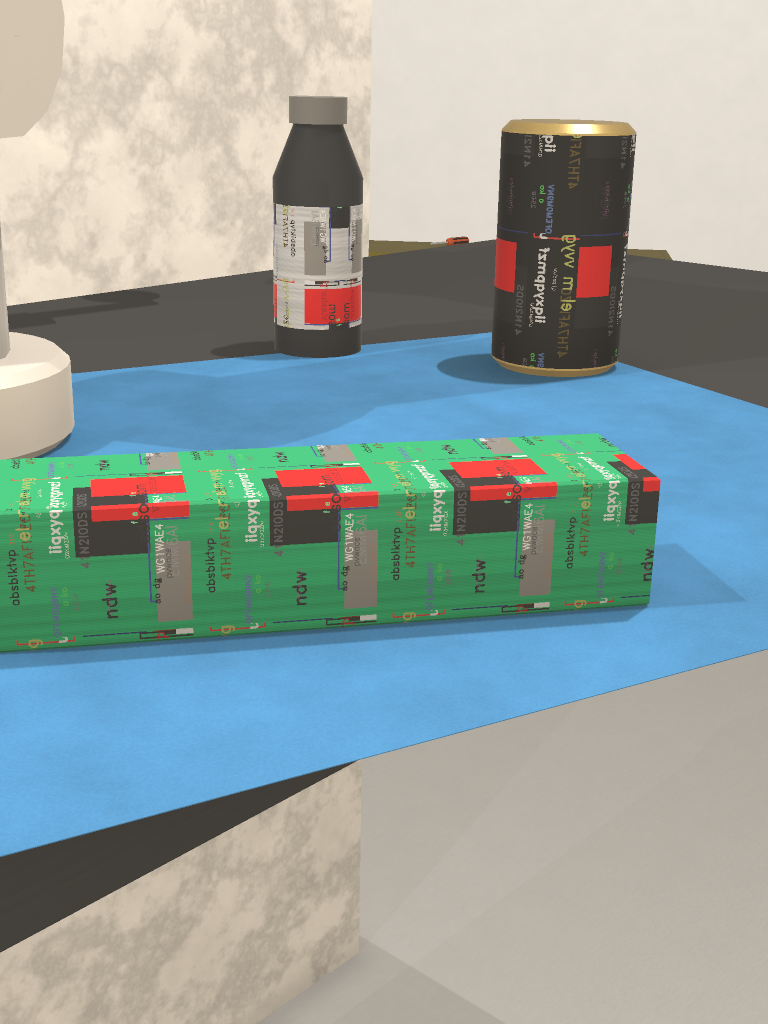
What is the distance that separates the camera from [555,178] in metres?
0.614

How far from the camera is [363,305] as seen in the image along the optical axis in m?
0.831

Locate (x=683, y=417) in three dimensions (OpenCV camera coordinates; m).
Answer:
(0.134, -0.042, 0.578)

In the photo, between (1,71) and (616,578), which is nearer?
(616,578)

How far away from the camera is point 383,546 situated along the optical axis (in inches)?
13.77

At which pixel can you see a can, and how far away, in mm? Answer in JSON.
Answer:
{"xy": [561, 245], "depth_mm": 623}

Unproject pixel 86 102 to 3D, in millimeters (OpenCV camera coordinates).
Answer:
(-234, -322, 1013)

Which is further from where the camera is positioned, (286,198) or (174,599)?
(286,198)

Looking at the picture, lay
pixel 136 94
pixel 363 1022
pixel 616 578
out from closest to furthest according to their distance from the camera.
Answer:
pixel 616 578 < pixel 136 94 < pixel 363 1022

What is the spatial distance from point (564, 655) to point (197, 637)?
3.88 inches

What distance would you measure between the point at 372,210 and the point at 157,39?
6.450 ft

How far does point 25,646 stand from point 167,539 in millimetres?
47

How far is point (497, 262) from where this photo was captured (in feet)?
2.143

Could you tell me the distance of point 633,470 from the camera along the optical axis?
367 mm

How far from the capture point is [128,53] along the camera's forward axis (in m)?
1.031

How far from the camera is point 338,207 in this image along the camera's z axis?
2.157 ft

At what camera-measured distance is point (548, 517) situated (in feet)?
1.174

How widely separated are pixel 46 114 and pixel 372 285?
302mm
